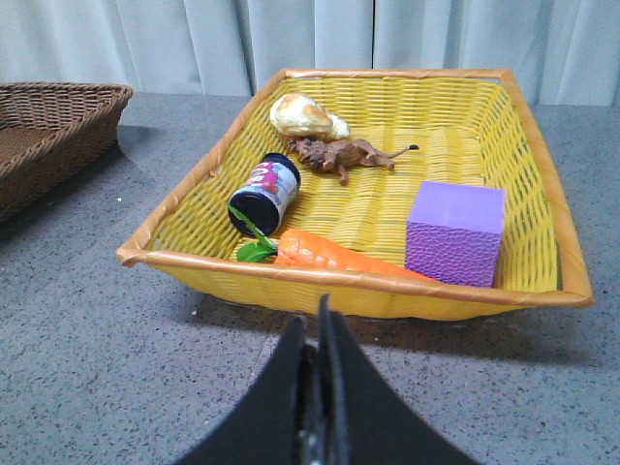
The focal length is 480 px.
From where the camera sits, is the orange carrot closer or farther than the yellow basket at (470, 121)?
=> closer
Would the yellow basket at (470, 121) need to be nudged right or left to be horizontally centred in the image?
=> left
i want the textured purple block at (455, 223) where the small can at (269, 189) is. how far left/right, up/down and forward/back in camera terms?
=> 0.13 meters to the left / 0.03 meters up / 0.09 meters forward
Horizontal direction for moving the orange carrot to the yellow basket at (470, 121)? (left/right)
=> right
